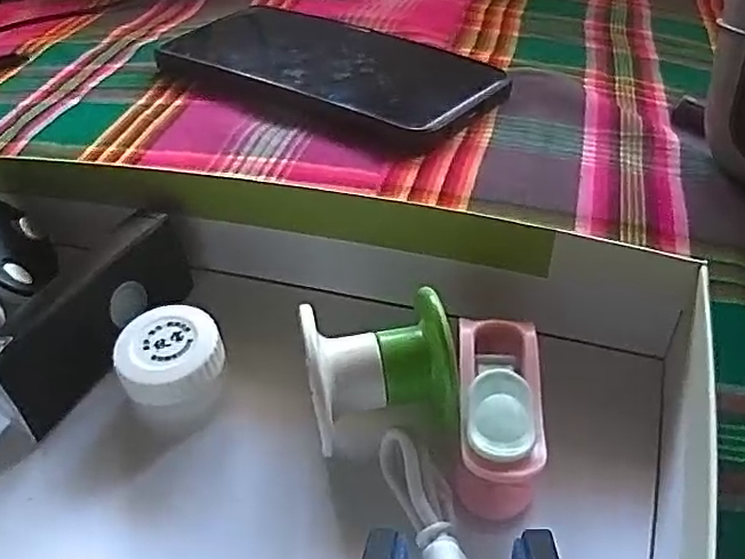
To close the gap between the white round cap near (168, 353) and the black phone near (397, 90) by moving only the black phone near (397, 90), which way should the arm slide it in the image, right or left?
A) right
B) left
B)
In the camera image, which way does the gripper travel when it goes straight from the white round cap near (168, 353) over to the black phone near (397, 90): right or left?
A) left
B) right
B)
Moving straight at a fixed speed, which of the black phone near (397, 90) or the white round cap near (168, 353) would take the camera more seconds to touch?
A) the black phone
B) the white round cap
A)
